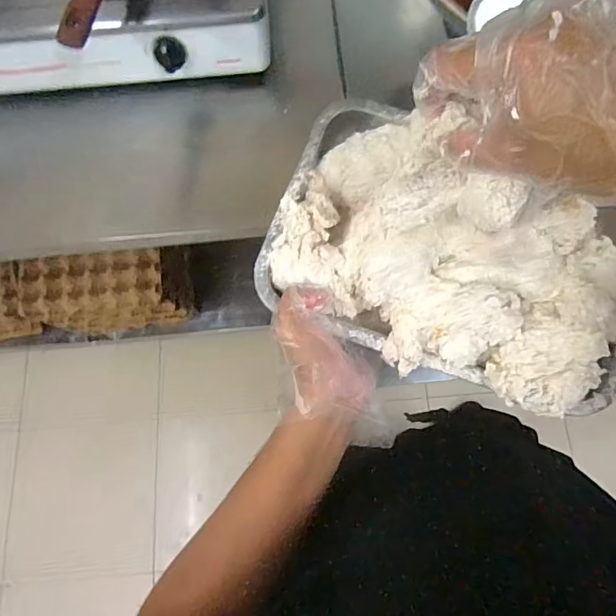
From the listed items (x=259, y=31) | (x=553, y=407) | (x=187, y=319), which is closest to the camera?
(x=553, y=407)

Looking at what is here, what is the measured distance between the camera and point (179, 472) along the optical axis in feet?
4.751

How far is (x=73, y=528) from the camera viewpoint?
153.4cm

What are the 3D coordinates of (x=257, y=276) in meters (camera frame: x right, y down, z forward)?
(-0.043, -0.028, 0.409)

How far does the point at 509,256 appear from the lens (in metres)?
0.378

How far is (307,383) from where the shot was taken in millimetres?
362

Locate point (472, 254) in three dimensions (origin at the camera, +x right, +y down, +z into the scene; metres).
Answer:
(0.139, -0.046, 0.391)

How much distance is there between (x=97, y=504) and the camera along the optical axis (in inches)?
62.77

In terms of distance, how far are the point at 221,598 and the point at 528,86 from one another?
38.0 centimetres

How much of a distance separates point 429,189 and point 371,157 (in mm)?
97

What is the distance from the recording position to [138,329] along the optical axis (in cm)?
139.8

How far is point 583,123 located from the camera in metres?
0.195

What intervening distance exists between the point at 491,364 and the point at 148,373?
1499mm

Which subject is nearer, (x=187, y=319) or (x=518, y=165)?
(x=518, y=165)

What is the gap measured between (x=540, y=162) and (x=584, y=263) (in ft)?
0.600

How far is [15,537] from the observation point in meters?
1.422

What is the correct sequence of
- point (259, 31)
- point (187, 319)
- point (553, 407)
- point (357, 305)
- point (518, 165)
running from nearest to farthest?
point (518, 165) < point (553, 407) < point (357, 305) < point (259, 31) < point (187, 319)

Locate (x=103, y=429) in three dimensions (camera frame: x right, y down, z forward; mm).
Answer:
(-664, 391, 1618)

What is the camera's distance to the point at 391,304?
0.391 metres

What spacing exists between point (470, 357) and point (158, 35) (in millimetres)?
606

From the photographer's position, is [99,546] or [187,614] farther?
[99,546]

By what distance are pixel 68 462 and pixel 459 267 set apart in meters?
1.525
